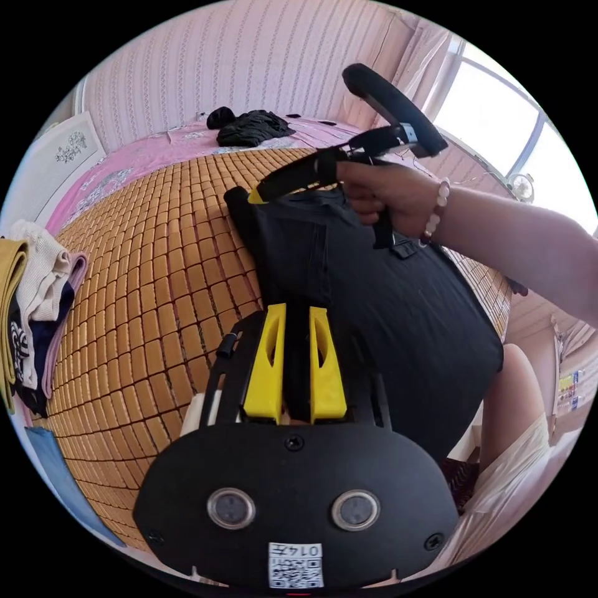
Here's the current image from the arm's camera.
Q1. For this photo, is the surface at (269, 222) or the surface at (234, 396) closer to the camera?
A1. The surface at (234, 396).

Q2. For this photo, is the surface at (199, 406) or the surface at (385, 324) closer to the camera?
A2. The surface at (199, 406).

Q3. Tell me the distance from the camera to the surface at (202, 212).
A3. 24.1 cm.

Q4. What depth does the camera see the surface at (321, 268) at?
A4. 22.5 cm.

